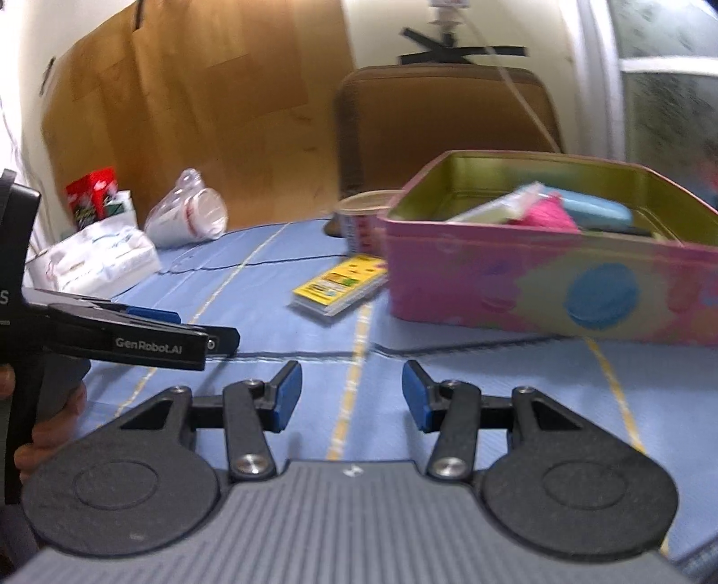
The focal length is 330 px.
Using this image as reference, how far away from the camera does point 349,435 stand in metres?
0.154

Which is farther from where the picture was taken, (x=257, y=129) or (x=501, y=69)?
(x=257, y=129)

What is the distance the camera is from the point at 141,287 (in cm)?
37.3

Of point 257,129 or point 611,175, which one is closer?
point 611,175

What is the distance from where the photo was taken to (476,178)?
1.425 ft

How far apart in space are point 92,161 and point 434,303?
782 millimetres

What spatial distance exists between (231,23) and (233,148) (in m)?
0.247

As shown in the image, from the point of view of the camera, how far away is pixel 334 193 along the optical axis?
569 millimetres

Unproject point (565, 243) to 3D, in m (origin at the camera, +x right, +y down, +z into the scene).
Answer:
(0.117, -0.025, 0.154)

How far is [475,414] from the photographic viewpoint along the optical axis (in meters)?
0.076

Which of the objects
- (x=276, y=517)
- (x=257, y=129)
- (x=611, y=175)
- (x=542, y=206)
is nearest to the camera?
(x=276, y=517)

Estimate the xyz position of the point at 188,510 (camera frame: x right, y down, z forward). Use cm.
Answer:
(-2.6, 3.6, 4.1)

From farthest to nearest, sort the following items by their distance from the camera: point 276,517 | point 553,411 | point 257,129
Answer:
point 257,129
point 553,411
point 276,517

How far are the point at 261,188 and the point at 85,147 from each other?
0.466 metres

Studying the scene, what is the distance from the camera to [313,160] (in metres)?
0.551

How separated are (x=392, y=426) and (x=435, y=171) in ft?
0.943

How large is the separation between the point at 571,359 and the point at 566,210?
202 mm

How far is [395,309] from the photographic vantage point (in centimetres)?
23.1

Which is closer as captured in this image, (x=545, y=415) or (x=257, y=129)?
(x=545, y=415)

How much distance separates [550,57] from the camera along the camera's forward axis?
0.413 metres

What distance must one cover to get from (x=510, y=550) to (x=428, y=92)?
1.797ft

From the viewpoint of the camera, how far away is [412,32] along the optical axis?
42.9 centimetres

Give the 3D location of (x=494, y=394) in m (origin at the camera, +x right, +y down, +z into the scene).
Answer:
(0.076, 0.055, 0.158)
